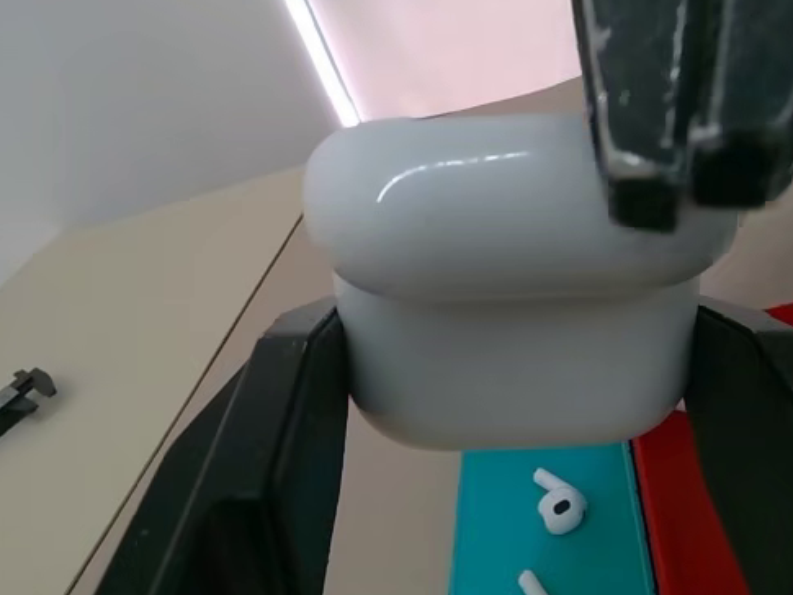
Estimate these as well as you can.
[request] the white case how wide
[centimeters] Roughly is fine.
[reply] 5 cm
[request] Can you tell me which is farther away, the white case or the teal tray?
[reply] the teal tray
